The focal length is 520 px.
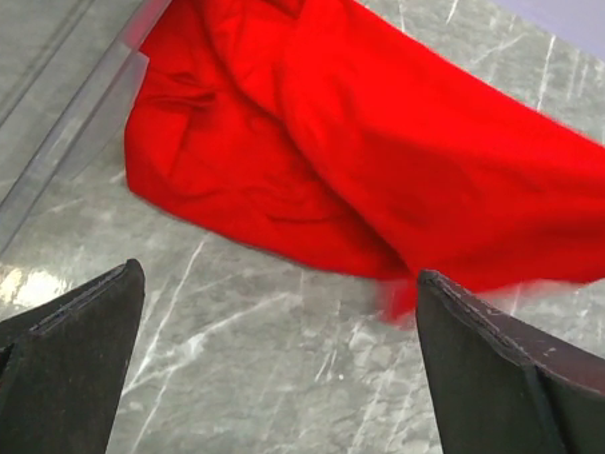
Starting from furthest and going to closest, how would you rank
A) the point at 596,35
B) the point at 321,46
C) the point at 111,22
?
the point at 596,35
the point at 321,46
the point at 111,22

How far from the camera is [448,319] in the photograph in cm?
11.9

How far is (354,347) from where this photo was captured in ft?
1.408

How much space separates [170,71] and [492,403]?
0.370 metres

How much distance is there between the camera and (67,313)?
10.5 cm

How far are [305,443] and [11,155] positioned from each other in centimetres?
29.2

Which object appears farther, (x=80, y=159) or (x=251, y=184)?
(x=251, y=184)

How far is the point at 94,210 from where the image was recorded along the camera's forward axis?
36.3 cm

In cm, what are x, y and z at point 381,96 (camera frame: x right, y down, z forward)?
(6.1, -10.1, 40.2)

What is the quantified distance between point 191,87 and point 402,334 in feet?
0.883

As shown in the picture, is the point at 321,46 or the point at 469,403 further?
the point at 321,46

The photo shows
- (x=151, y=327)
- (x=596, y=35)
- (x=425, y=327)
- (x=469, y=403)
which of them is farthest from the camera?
(x=596, y=35)

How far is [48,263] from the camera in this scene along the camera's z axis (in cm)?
34.2

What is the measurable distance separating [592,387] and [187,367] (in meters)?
0.331

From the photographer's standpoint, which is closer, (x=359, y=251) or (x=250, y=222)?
(x=250, y=222)

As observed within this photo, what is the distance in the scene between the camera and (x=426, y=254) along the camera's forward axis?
399 millimetres

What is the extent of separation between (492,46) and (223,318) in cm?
44.2

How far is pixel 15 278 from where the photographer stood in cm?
33.2

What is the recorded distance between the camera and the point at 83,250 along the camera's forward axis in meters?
0.354

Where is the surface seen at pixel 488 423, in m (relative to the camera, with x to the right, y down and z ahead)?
(0.033, 0.035, 0.094)

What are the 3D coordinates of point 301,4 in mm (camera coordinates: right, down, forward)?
(-1, -190, 441)

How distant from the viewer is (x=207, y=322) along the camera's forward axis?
381mm

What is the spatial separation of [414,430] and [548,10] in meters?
0.514
